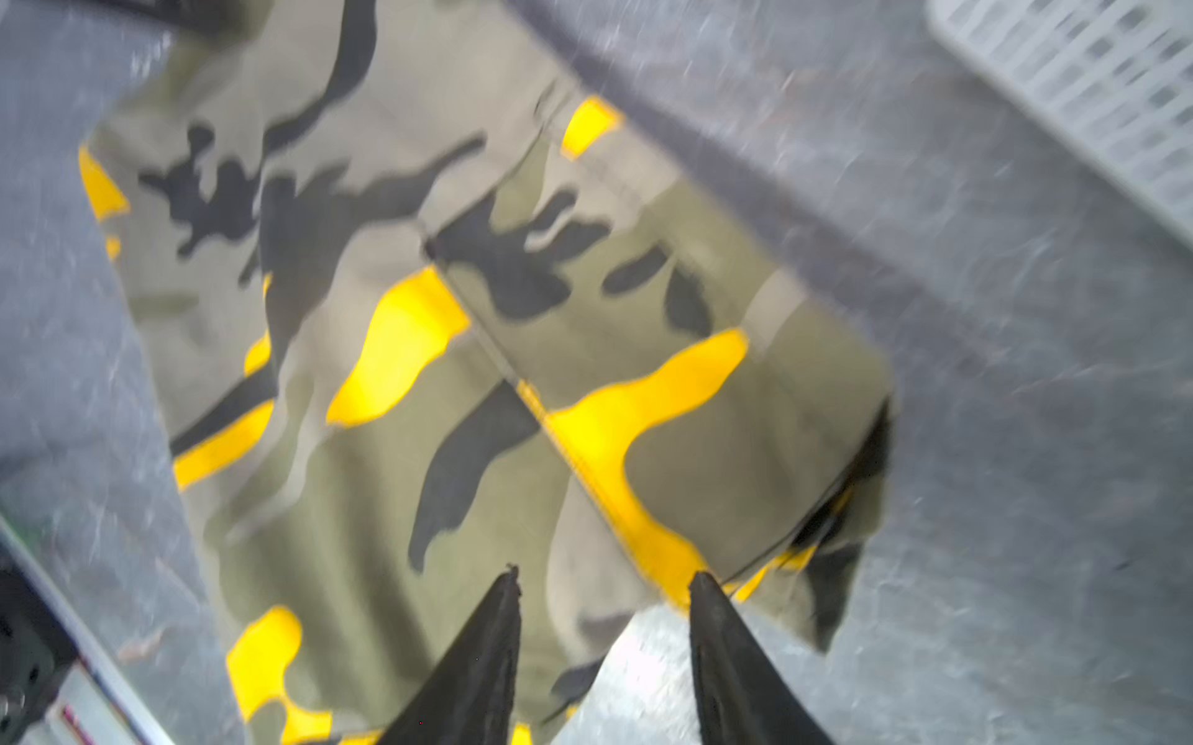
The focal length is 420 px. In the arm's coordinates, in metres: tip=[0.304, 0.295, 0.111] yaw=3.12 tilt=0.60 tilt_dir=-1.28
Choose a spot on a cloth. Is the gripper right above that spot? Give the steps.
Cloth: at (486, 358)
Spot straight below the gripper: (626, 533)
Offset right in the picture ≈ -0.058 m
Offset up in the picture ≈ 0.058 m
Picture right, in the arm's axes = (cos(yaw), sin(yaw)) = (cos(3.12), sin(3.12)) = (-1.000, 0.022)
Picture up, in the arm's axes = (-sin(yaw), cos(yaw)) = (-0.022, -1.000)
Move = offset right * picture right + offset up * picture up = -0.058 * (-1.000, 0.022) + 0.058 * (-0.022, -1.000) = (0.057, -0.059) m
Target = tip + move = (0.304, 0.295) + (0.057, -0.059) = (0.361, 0.236) m
Length of the move = sqrt(0.057^2 + (-0.059)^2) = 0.082 m
Lined up (within 0.02 m)? 0.082 >= 0.02, so no
